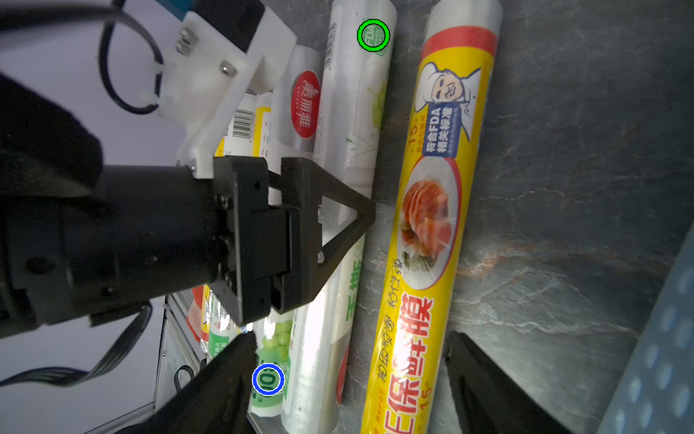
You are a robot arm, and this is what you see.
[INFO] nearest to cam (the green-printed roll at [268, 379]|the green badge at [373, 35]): green badge
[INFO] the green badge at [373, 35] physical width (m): 0.019
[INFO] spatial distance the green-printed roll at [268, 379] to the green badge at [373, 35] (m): 0.266
